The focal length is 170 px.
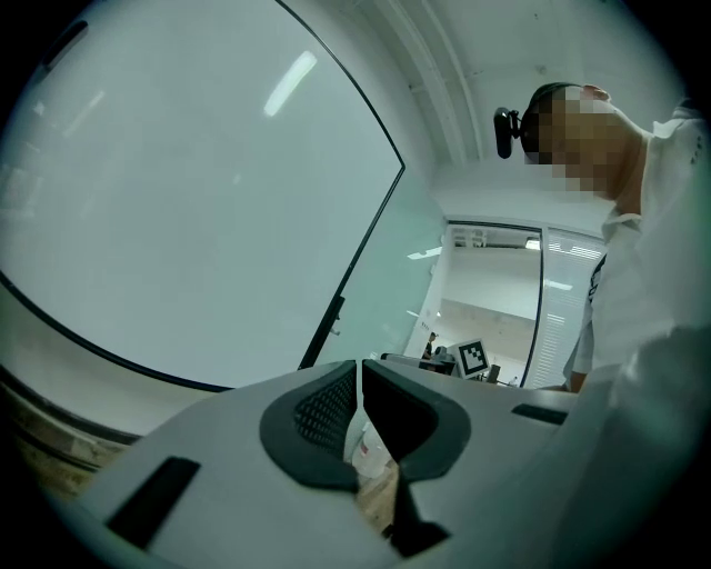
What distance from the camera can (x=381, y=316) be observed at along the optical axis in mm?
973

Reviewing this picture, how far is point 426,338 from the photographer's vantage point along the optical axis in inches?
81.18

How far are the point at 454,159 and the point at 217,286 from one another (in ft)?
7.132

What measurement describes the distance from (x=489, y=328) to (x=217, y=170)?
180.73 inches

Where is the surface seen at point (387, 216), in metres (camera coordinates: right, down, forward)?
(0.175, -0.371, 0.896)

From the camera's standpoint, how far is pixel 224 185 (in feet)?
0.752

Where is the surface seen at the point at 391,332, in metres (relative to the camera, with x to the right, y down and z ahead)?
(0.233, 0.330, 1.056)

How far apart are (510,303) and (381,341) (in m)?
1.999

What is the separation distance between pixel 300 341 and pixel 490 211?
1623 millimetres

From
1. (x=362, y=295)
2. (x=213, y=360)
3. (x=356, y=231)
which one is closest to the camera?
(x=213, y=360)

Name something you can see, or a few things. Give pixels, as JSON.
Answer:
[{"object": "board", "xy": [167, 200]}]

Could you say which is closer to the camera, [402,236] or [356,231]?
[356,231]

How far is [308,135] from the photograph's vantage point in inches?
12.15

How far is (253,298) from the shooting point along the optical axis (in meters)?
0.316

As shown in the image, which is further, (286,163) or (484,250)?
(484,250)

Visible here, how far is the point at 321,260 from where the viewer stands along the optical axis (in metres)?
0.422

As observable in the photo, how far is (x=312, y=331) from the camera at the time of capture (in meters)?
0.443

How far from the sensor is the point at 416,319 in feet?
3.878
